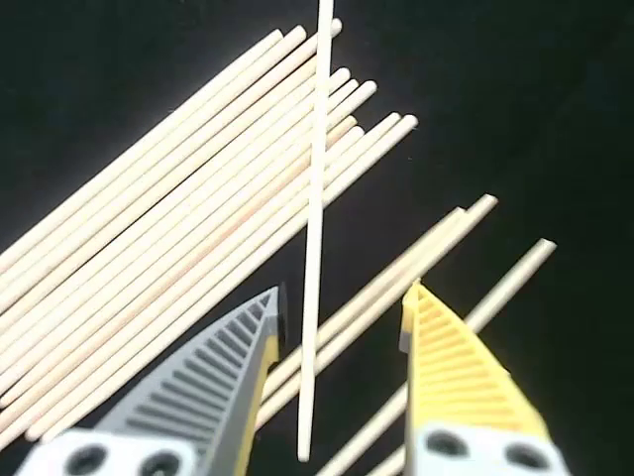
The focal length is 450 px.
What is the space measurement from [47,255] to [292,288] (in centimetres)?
9.5

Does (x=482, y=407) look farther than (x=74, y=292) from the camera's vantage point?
No

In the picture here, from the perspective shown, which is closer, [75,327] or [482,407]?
[482,407]

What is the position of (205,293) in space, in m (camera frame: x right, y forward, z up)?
(-0.040, 0.178, -0.024)

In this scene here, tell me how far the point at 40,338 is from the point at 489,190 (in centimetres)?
18.9

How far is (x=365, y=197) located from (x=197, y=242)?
0.231 feet

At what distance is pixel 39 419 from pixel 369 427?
12.8 cm

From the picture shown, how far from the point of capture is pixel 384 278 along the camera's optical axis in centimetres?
18.7

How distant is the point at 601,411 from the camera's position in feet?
0.650

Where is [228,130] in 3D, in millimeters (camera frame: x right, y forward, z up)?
(-31, 182, 41)

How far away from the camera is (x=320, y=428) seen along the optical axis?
0.184 meters

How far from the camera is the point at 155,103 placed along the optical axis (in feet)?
0.589

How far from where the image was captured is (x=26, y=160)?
0.571 feet

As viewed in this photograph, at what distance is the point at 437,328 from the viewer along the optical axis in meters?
0.112

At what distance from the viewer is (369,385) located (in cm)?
18.6

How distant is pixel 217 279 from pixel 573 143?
0.530 ft

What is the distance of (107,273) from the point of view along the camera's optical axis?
174 millimetres

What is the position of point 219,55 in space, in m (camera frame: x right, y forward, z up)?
(-0.035, 0.182, 0.071)

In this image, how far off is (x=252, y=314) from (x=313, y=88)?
0.105 m

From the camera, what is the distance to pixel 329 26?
0.604ft

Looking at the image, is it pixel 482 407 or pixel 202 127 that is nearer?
pixel 482 407
